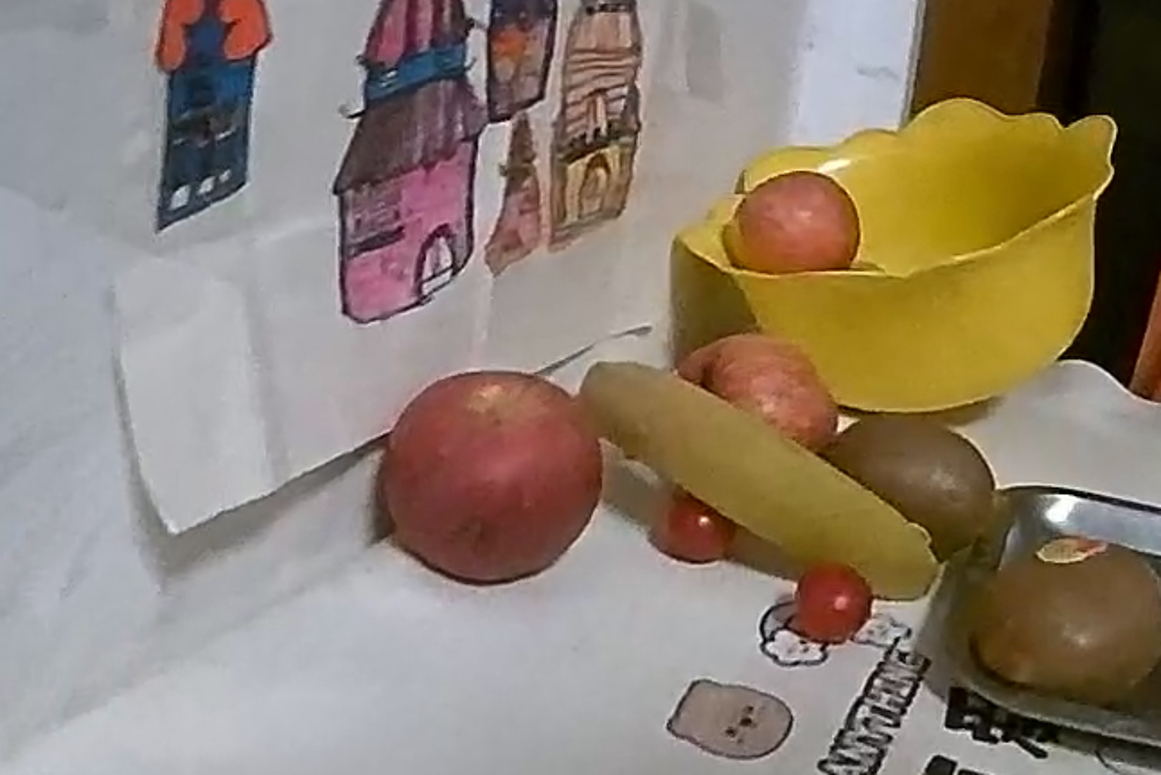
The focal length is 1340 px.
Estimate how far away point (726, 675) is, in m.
0.384
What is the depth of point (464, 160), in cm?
42.8
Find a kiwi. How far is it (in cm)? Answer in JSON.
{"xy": [906, 463], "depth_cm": 45.0}
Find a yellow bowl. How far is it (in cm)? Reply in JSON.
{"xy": [966, 292], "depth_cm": 54.6}
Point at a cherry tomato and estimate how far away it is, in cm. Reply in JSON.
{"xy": [827, 601], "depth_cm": 40.4}
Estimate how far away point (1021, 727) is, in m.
0.370
